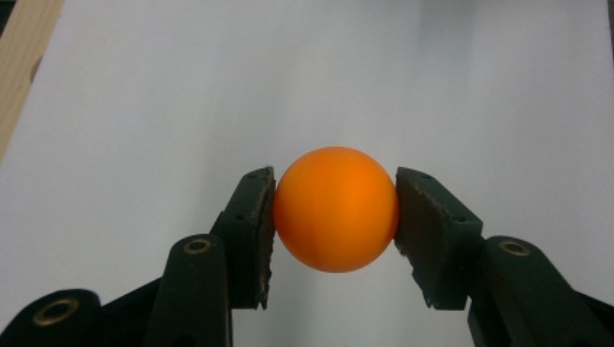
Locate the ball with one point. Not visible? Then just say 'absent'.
(x=336, y=209)
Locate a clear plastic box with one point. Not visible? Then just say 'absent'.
absent
